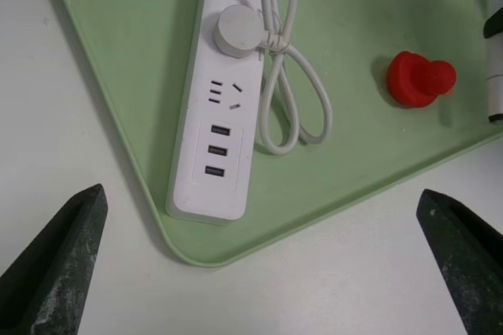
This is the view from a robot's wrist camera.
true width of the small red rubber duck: 5.0 cm
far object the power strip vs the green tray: The green tray
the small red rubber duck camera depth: 33.4 cm
